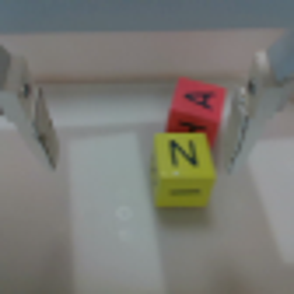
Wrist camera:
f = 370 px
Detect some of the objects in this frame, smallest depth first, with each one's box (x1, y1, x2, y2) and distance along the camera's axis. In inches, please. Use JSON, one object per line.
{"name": "yellow letter cube", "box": [150, 133, 217, 206], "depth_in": 8.4}
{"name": "red letter cube", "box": [168, 77, 228, 147], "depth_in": 9.6}

